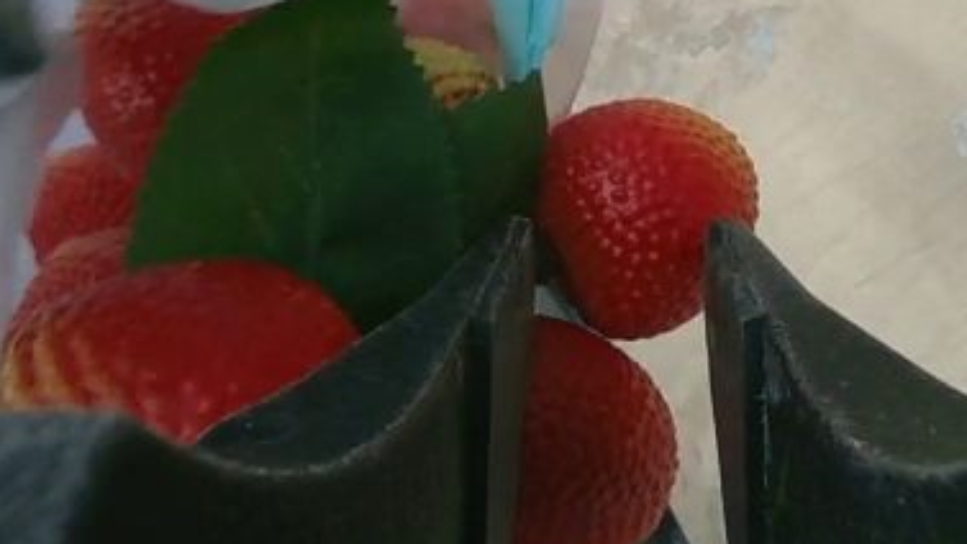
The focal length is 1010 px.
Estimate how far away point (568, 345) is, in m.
0.152
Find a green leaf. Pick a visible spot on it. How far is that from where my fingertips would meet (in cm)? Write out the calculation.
Where the fingertips would meet: at (617, 236), depth ≈ 15.0 cm
Green leaf: at (303, 160), depth ≈ 13.7 cm
Ahead = object depth − fingertip depth = 13.7 − 15.0 = -1.3 cm
Right of the fingertips ≈ -4.2 cm
Down from the fingertips ≈ -1.2 cm
Straight-line distance = √(ahead² + right² + down²) = √((-1.3)² + (-4.2)² + (-1.2)²) = 4.6 cm
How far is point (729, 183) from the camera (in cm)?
16.0
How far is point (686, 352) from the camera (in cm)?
39.8
